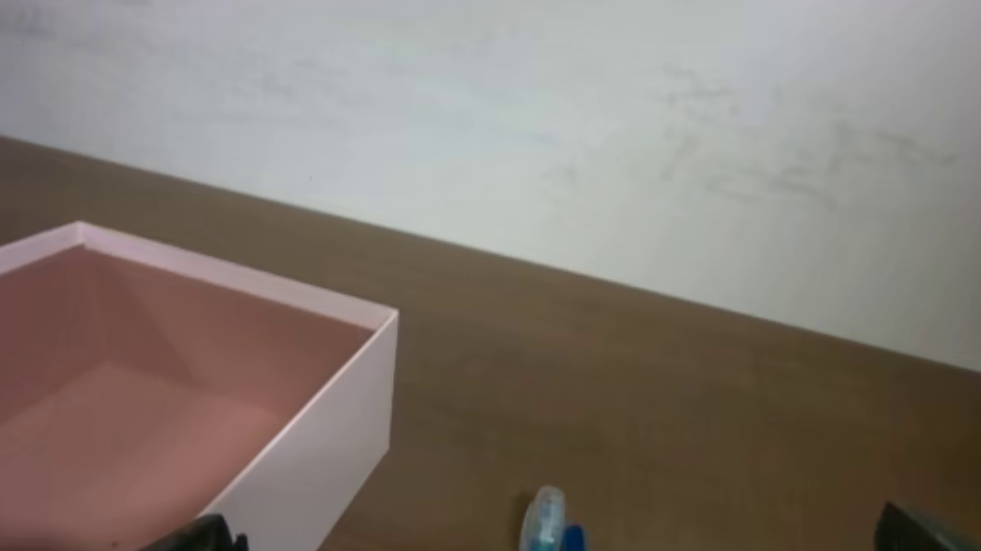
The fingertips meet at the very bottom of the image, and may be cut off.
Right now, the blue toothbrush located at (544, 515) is 23 centimeters from the gripper tips.
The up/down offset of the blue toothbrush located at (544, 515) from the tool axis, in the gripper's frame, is 15 centimeters down.
